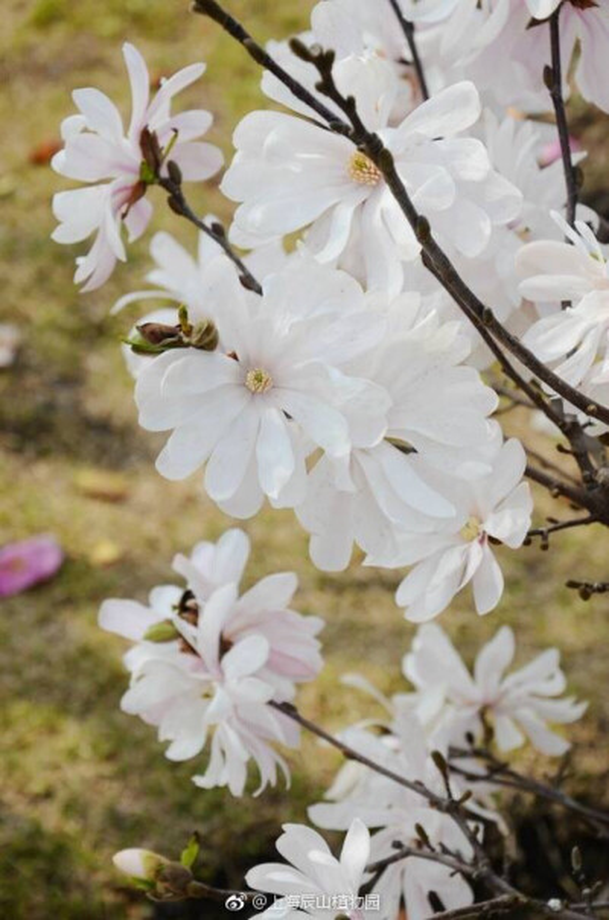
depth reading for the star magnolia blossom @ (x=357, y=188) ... 24.8 inches.
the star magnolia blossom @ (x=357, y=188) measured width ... 3.4 inches.
